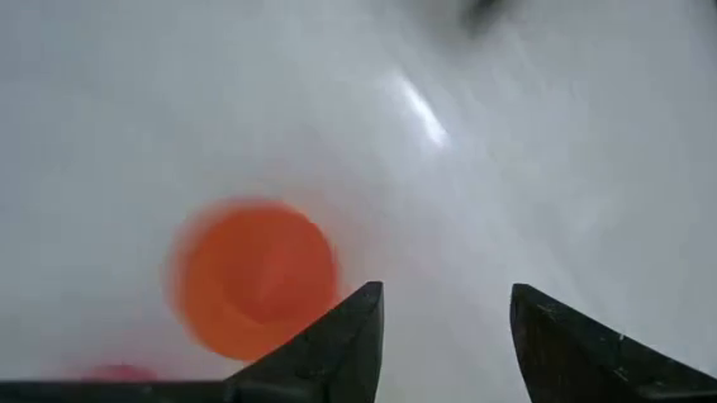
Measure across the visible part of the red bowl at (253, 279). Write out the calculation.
True size ~ 13.8 cm
Opposite edges: (186, 324), (316, 226)
Size in pixels = sqrt((316 - 186)**2 + (324 - 226)**2) = 163 px
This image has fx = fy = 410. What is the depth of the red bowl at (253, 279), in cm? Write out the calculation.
Depth = focal length * true size / size in pixels = 410 * 13.8 / 163 = 34.7 cm
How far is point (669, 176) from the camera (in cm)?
37.9
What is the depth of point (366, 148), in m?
0.35
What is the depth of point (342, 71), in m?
0.34
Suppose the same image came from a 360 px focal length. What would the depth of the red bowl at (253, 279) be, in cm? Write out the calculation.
Depth = focal length * true size / size in pixels = 360 * 13.8 / 163 = 30.5 cm
